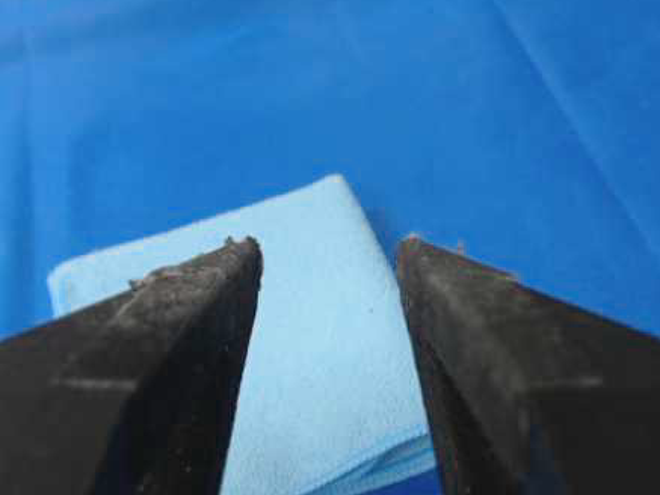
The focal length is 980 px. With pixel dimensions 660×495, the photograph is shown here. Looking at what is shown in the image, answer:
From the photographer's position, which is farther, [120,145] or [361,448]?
[120,145]

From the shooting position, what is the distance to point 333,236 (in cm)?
43.0

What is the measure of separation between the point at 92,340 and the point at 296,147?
409 mm

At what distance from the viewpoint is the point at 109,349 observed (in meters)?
0.097

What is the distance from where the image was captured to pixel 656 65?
0.517m

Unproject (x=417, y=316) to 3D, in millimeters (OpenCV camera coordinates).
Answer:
(12, 10, 139)

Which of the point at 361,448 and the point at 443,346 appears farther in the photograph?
the point at 361,448

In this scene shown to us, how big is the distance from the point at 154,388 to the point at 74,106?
18.97 inches

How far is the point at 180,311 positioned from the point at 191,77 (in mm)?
462

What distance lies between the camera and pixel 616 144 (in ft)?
1.571

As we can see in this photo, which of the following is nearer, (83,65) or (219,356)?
(219,356)

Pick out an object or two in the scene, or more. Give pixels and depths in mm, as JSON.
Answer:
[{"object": "towel", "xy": [320, 367], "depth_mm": 382}]

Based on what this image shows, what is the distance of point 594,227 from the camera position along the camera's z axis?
0.444 m

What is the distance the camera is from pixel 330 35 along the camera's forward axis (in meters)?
0.570

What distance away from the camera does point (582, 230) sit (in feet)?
1.454

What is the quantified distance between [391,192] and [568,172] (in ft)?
0.279

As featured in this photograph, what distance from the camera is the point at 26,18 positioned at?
61.9 cm

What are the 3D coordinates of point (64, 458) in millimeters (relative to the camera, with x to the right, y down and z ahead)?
(-21, 17, 78)
